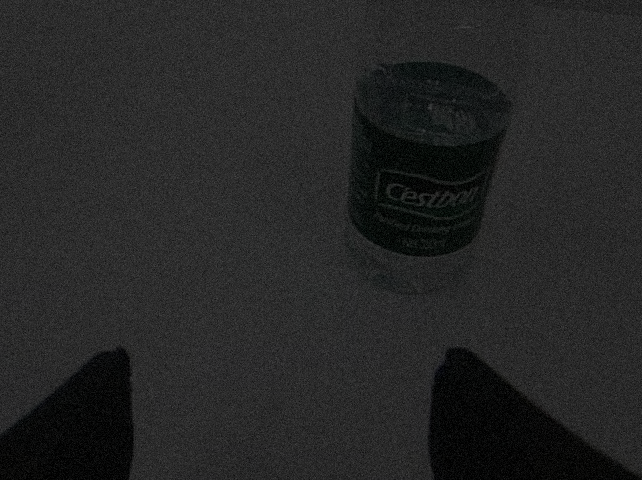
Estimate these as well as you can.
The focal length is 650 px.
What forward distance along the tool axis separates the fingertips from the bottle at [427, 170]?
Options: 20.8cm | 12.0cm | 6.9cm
12.0cm
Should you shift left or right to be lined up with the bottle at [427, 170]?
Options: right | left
right
